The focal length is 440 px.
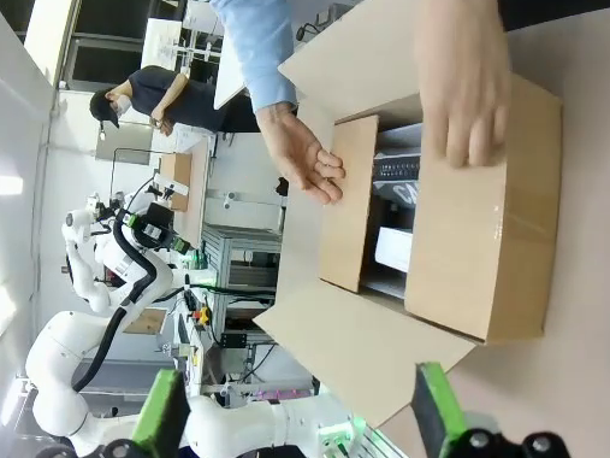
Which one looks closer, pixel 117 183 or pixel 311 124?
pixel 311 124

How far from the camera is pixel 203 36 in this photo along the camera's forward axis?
4489 millimetres

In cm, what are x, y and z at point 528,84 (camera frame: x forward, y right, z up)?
(36.6, 21.7, 13.9)

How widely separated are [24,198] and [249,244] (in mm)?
3119

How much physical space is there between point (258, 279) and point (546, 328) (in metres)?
2.158

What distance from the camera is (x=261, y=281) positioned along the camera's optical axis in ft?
8.123

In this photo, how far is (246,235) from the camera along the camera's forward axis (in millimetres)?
2572

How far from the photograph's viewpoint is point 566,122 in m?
0.391

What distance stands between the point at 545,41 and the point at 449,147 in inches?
8.16

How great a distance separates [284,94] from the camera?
0.630 meters

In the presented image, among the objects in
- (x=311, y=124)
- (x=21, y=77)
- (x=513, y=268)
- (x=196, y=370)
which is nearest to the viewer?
(x=513, y=268)

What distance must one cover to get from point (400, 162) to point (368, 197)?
6.7 centimetres

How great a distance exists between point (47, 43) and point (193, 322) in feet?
13.215

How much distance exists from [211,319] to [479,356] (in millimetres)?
1860

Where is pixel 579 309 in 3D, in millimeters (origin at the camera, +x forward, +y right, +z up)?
(363, 271, -75)

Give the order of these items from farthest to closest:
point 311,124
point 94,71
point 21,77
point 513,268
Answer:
1. point 94,71
2. point 21,77
3. point 311,124
4. point 513,268

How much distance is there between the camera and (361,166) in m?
0.587

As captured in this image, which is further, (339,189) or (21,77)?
(21,77)

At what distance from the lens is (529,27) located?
42.8cm

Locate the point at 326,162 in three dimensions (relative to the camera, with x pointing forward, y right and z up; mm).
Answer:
(637, 32, 99)

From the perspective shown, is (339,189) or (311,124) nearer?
(339,189)

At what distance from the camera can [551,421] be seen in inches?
14.55

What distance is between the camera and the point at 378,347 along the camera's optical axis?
0.432 metres
